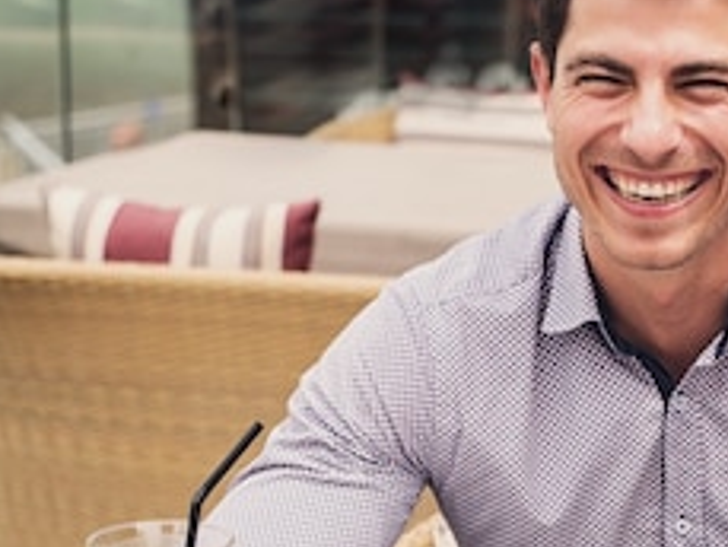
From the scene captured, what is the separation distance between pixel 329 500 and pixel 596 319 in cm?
31

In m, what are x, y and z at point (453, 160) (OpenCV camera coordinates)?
(0.15, -0.19, 4.15)

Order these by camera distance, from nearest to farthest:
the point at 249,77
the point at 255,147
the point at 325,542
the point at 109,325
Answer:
1. the point at 325,542
2. the point at 109,325
3. the point at 255,147
4. the point at 249,77

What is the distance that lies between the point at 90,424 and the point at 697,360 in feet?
3.39

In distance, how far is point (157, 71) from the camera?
17.4 ft

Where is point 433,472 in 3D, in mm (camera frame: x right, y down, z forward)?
(65, 185, 2329)

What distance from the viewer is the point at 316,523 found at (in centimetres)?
218

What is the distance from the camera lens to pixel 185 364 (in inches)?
120

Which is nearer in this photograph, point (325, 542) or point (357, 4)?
point (325, 542)

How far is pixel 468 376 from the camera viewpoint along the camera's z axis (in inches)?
90.7

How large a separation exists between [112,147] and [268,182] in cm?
88

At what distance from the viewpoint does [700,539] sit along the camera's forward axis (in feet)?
7.63

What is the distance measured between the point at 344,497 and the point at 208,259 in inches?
35.9

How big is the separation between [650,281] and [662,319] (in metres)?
0.04

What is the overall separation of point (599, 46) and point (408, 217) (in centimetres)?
113

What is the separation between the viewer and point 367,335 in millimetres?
2292

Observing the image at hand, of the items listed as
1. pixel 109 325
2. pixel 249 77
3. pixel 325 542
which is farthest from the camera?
pixel 249 77

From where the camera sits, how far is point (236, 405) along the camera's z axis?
3052 mm

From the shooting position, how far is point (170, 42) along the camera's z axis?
17.4 feet

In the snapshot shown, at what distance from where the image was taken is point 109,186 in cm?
380

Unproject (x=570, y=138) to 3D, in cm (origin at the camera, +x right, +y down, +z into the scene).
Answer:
(20, -13, 239)

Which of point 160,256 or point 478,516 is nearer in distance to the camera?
point 478,516

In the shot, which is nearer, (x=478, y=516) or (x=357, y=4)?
(x=478, y=516)
